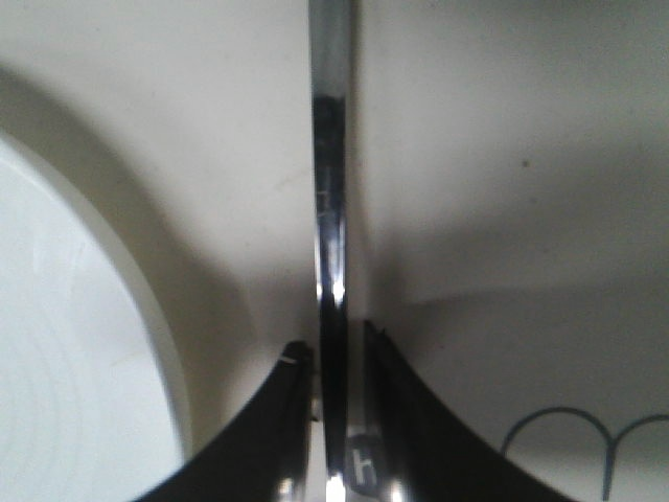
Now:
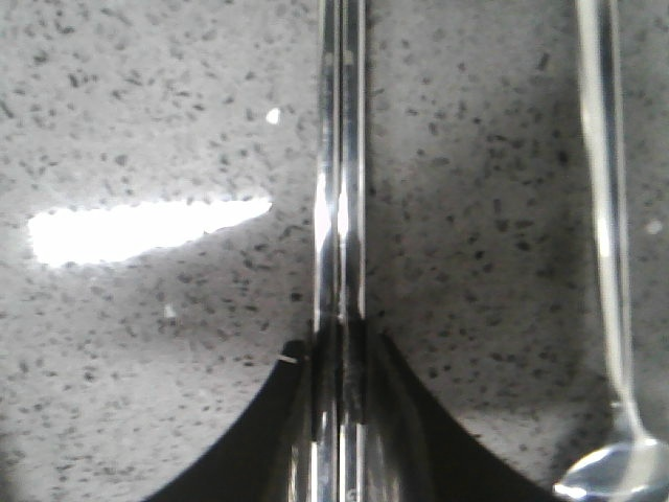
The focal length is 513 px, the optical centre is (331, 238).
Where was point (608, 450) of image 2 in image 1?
out of view
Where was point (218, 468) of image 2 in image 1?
on the gripper
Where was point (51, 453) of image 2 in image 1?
out of view
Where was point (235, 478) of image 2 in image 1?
on the gripper
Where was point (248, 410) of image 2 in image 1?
on the gripper
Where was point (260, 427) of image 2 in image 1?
on the gripper
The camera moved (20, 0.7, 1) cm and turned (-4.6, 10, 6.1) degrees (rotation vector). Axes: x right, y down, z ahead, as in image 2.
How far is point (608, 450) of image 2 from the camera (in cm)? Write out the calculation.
In image 1: out of view, so can't triangulate
Estimated depth ≈ 13.0 cm
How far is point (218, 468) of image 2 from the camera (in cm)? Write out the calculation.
In image 1: it moves with the camera, so can't triangulate
Estimated depth ≈ 6.9 cm
